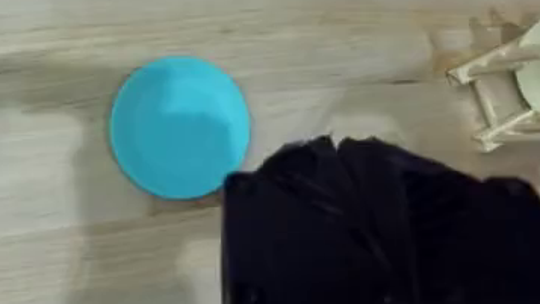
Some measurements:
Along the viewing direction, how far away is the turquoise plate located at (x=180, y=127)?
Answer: That's 45.0 cm.
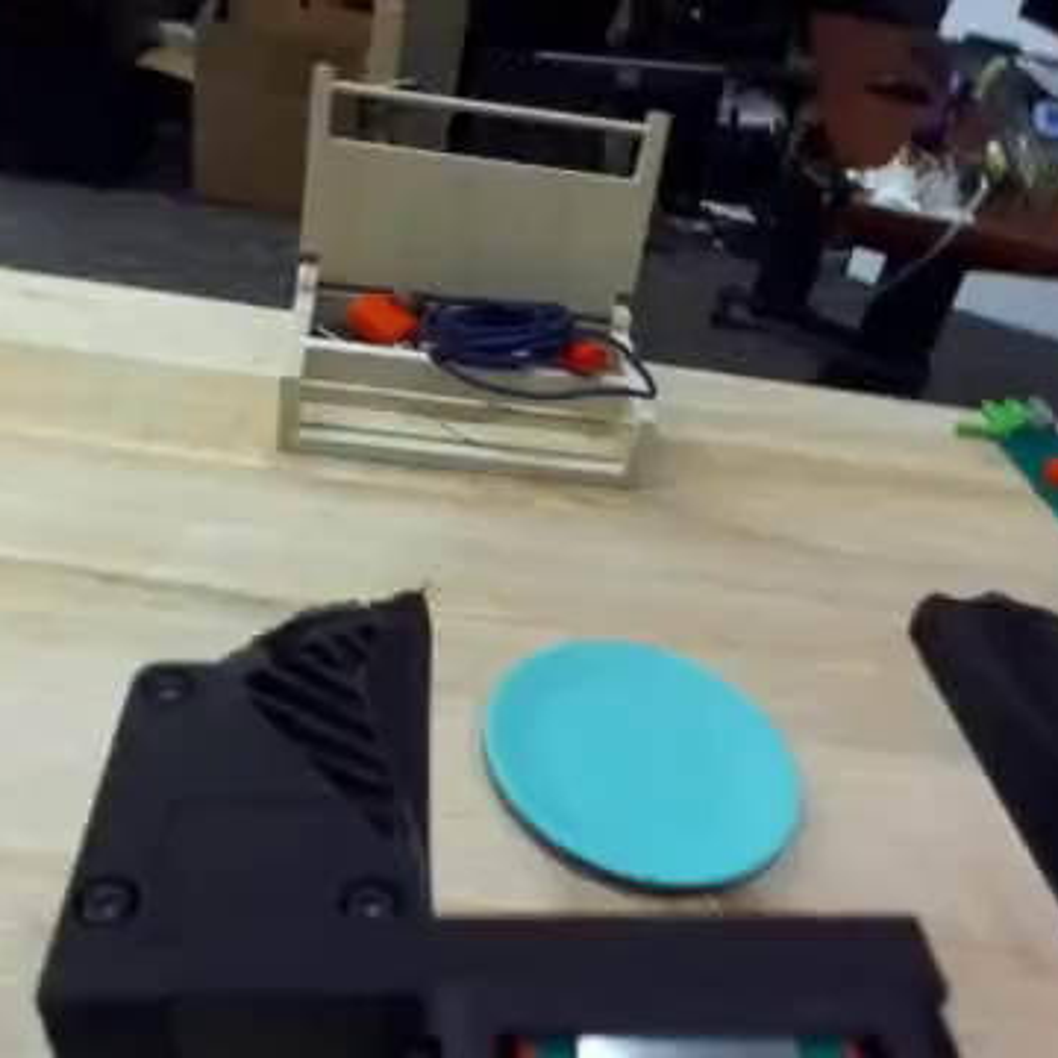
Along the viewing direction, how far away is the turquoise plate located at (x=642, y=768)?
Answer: That's 38.8 cm.
